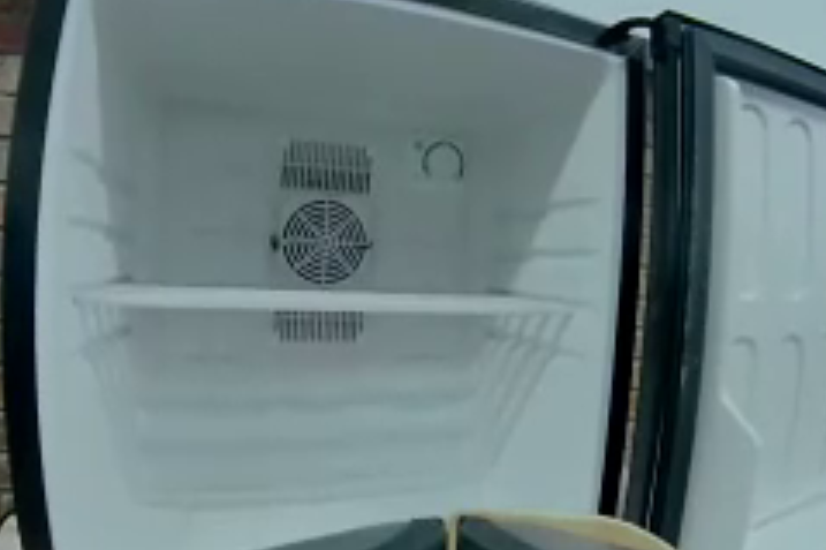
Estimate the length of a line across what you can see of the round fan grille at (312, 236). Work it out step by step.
Actual size ≈ 8.6 cm
Edges: (285, 223), (362, 261)
Size in the image = √((362 - 285)² + (261 - 223)²) = 86 px
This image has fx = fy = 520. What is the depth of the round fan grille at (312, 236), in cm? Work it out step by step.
Depth = focal length × actual size / size in the image = 520 × 8.6 / 86 = 52.0 cm
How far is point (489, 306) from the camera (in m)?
0.398
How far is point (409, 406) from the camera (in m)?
0.555
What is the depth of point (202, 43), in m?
0.352
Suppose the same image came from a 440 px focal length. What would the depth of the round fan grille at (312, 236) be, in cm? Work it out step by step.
Depth = focal length × actual size / size in the image = 440 × 8.6 / 86 = 44.0 cm
